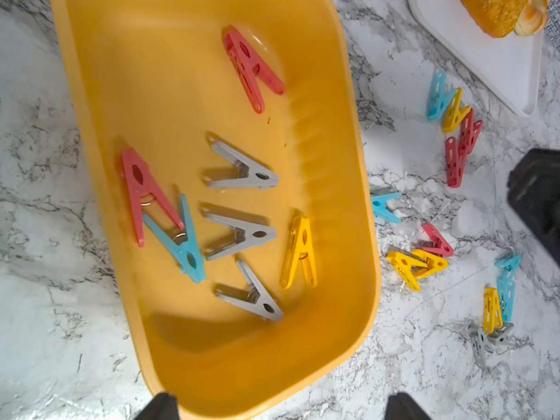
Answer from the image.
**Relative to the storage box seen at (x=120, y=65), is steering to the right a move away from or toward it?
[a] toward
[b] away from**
b

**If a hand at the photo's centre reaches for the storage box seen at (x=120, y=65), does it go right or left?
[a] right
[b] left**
b

